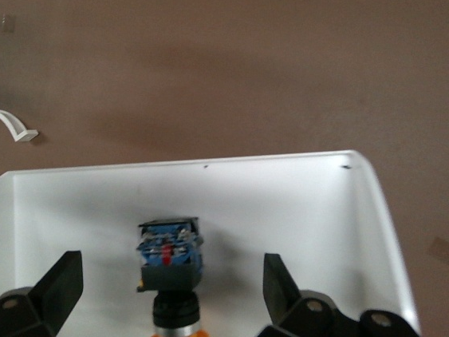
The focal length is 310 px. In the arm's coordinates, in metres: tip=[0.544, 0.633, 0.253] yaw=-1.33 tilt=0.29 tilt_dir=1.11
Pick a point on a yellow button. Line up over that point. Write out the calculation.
Yellow button: at (170, 260)
Going straight down, the gripper lands at: (183, 251)
Error right in the picture ≈ -0.007 m
Error up in the picture ≈ -0.005 m
Picture right, in the arm's axes = (cos(yaw), sin(yaw)) = (cos(-1.33), sin(-1.33)) = (0.238, -0.971)
Picture up, in the arm's axes = (-sin(yaw), cos(yaw)) = (0.971, 0.238)
Move = error right * picture right + error up * picture up = -0.007 * (0.238, -0.971) + (-0.005) * (0.971, 0.238) = (-0.007, 0.006) m
New position = tip + move = (0.544, 0.633) + (-0.007, 0.006) = (0.537, 0.639) m
Length of the move = sqrt((-0.007)^2 + 0.006^2) = 0.009 m
Already lined up (within 0.02 m)? 0.009 < 0.02, so yes
